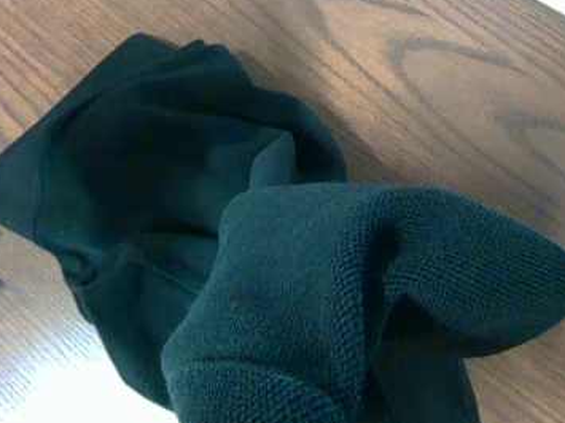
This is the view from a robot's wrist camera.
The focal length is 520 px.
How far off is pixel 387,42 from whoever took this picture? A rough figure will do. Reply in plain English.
The distance from the camera to pixel 387,42 is 0.40 m.
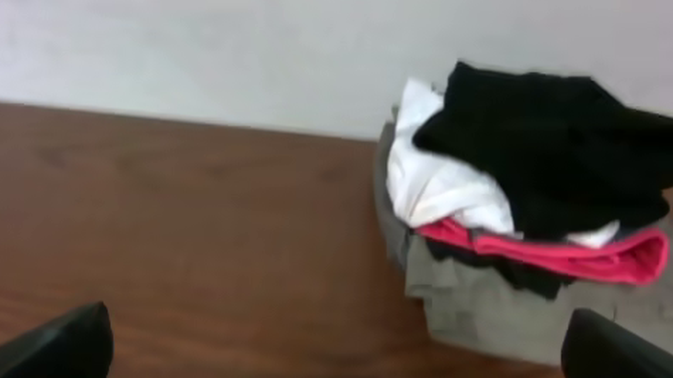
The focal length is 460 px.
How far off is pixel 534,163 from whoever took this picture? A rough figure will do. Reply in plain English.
The distance from the camera to pixel 534,163 is 0.34 m.
